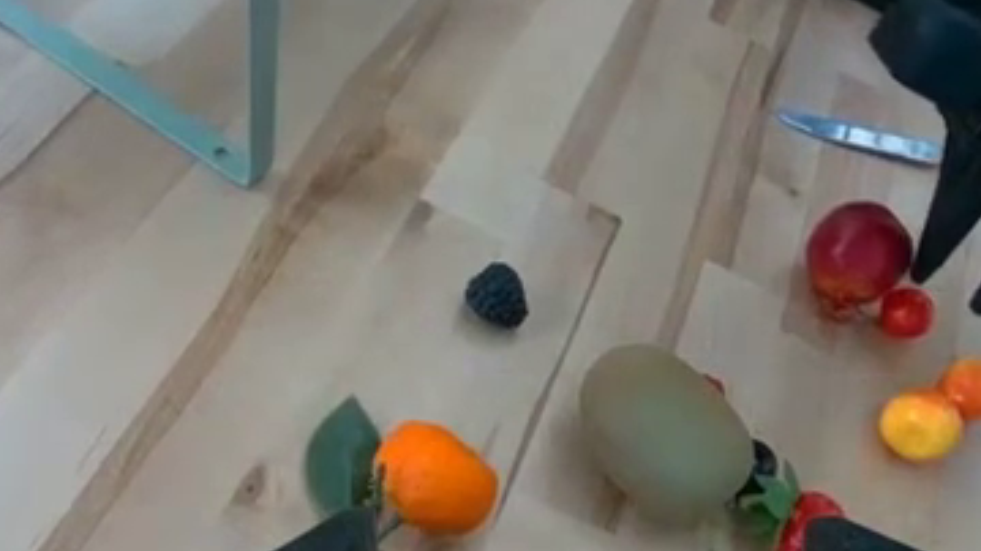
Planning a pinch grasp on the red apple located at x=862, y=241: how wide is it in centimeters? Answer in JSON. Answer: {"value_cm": 4.8}
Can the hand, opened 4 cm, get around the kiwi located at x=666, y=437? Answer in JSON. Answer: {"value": false}
